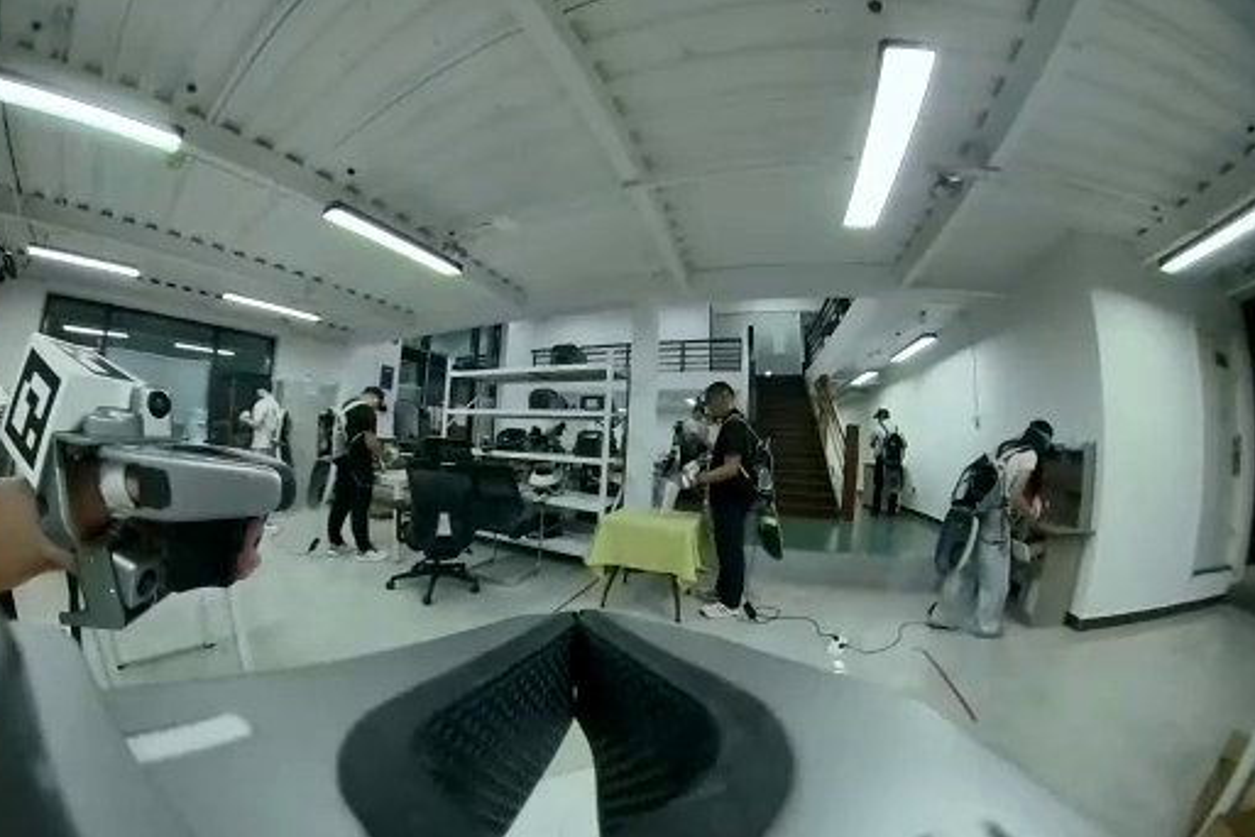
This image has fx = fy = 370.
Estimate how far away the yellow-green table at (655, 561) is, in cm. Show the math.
Physical size ≈ 74.7 cm
Endpoints: (591, 549), (699, 570)
Size in the image = √((699 - 591)² + (570 - 549)²) = 110 px
Depth = focal length · physical size / size in the image = 370 · 74.7 / 110 = 251.3 cm
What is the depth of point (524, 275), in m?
3.891
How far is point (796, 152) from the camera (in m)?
1.732
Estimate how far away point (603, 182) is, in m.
2.296
